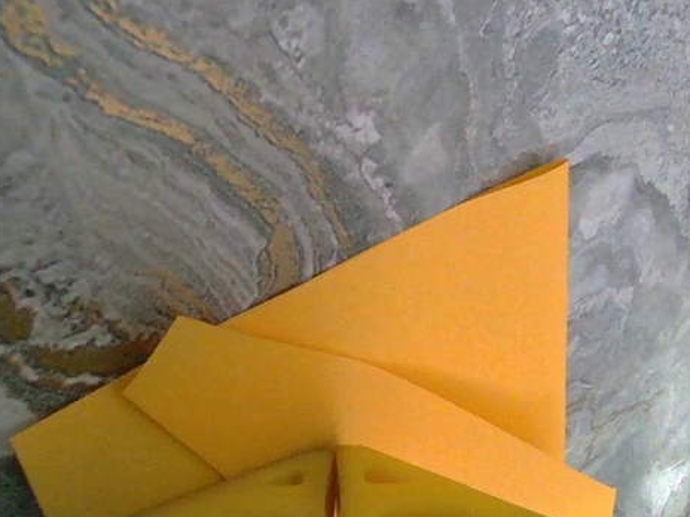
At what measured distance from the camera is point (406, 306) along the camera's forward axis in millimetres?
90

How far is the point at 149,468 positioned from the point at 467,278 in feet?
0.190

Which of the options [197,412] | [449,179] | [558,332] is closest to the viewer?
[197,412]

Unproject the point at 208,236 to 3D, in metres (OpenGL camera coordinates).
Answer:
(-0.015, 0.002, -0.063)

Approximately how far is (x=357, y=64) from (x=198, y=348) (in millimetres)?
38

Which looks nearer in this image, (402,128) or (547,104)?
(402,128)

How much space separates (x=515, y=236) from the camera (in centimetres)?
10.5

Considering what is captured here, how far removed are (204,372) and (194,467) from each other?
0.013m

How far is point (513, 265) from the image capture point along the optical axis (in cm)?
10.7

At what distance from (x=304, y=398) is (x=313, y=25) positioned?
4.7 centimetres

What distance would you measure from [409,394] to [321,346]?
0.074 feet

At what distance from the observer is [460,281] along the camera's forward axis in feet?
0.319

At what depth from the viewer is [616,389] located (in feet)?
0.622

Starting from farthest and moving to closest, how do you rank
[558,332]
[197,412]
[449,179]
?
1. [558,332]
2. [449,179]
3. [197,412]

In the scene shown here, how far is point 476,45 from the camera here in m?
0.084

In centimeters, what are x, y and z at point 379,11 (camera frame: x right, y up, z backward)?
(0.4, 2.9, -6.9)

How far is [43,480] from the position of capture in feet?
0.189

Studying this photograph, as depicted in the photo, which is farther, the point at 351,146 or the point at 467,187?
the point at 467,187

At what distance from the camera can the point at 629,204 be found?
0.475 ft

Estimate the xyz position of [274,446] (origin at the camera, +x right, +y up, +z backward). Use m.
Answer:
(-0.009, -0.025, -0.077)

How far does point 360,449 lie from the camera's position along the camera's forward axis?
87 mm

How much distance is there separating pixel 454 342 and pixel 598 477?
0.149 m

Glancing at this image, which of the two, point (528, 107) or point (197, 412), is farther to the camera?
point (528, 107)
